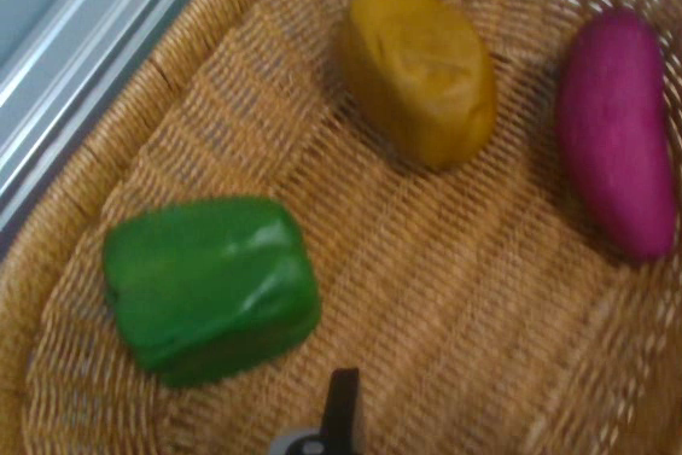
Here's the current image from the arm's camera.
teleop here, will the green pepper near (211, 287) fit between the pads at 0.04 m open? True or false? false
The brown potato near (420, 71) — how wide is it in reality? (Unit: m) about 0.086 m
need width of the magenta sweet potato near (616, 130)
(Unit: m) about 0.046 m
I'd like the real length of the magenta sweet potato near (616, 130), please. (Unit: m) about 0.111 m
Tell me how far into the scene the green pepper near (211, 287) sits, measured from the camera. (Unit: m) about 0.284 m
